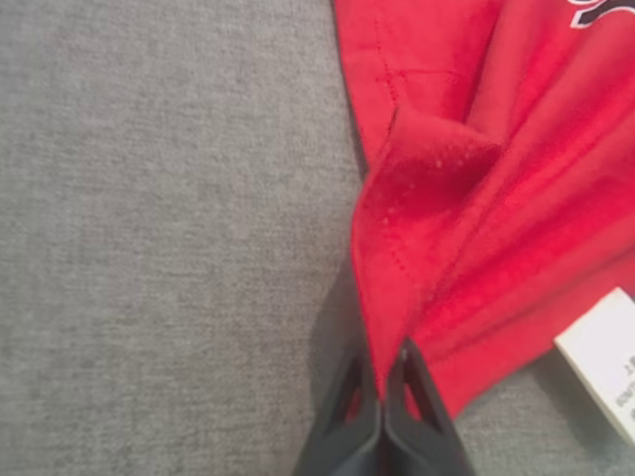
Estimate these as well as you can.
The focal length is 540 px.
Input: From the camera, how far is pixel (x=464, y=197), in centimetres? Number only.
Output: 14.8
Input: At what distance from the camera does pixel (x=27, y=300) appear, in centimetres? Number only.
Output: 10.9
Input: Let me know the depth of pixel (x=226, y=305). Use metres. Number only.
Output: 0.118
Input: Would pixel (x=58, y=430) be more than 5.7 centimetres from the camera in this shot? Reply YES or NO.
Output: YES
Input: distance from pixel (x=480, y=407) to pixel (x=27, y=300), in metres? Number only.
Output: 0.097
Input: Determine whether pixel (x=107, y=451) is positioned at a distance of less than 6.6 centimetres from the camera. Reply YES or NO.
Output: NO
